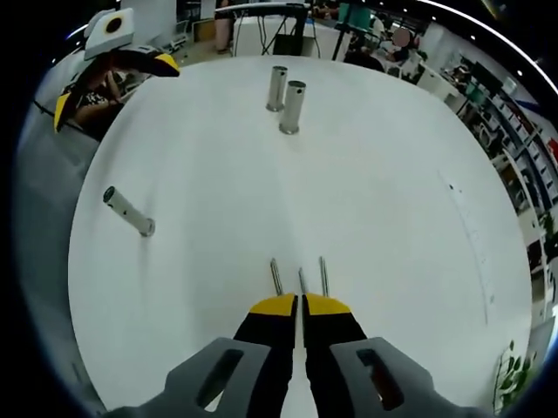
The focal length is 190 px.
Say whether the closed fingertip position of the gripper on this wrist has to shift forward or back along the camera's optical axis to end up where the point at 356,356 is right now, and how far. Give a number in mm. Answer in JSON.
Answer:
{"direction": "back", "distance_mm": 75}

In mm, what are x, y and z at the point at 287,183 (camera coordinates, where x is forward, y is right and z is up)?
(177, -2, 30)

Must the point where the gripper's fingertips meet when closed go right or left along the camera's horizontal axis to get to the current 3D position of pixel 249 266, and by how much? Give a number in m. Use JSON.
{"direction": "left", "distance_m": 0.035}

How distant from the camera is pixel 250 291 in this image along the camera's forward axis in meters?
0.130

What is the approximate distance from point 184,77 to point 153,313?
43.8 centimetres

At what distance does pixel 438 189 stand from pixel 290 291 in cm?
26.0

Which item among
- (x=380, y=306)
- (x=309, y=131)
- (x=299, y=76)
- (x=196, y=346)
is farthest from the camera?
(x=299, y=76)

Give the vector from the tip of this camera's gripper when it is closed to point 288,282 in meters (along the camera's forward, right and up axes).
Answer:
(0.011, -0.005, 0.009)

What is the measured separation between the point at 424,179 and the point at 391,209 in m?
0.102

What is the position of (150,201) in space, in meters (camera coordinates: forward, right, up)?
(0.149, -0.140, 0.013)

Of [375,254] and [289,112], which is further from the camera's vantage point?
[289,112]

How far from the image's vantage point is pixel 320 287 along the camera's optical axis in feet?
0.452

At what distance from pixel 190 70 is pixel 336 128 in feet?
1.283

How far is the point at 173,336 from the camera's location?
101mm

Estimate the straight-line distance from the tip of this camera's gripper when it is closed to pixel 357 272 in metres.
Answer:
0.059

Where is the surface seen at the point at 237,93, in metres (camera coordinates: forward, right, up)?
(0.247, -0.085, 0.196)

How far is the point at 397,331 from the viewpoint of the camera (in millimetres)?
124

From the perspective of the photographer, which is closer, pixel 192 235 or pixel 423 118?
pixel 192 235

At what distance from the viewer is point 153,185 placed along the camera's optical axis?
15.7cm

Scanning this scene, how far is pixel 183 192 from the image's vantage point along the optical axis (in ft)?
0.520

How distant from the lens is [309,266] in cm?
14.5

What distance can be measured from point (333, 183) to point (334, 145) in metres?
0.060

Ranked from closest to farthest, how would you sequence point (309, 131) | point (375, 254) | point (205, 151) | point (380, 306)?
point (380, 306), point (375, 254), point (205, 151), point (309, 131)

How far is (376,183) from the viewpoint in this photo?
0.195 metres

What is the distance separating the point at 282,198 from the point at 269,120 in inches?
4.76

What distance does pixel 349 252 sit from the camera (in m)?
0.154

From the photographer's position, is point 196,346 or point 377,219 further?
point 377,219
